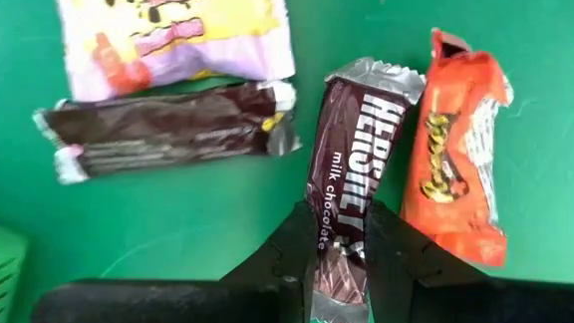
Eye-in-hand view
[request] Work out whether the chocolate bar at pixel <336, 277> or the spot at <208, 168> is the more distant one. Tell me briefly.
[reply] It would be the spot at <208, 168>.
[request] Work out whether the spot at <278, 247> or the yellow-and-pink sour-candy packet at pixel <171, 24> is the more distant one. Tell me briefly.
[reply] It would be the yellow-and-pink sour-candy packet at pixel <171, 24>.
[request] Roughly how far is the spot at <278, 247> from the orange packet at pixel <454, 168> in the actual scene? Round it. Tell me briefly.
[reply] About 6 centimetres.
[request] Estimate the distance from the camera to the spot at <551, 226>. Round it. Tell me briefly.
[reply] 12 centimetres or so.
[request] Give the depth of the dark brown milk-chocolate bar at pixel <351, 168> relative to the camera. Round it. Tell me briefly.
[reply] That's 10 centimetres.
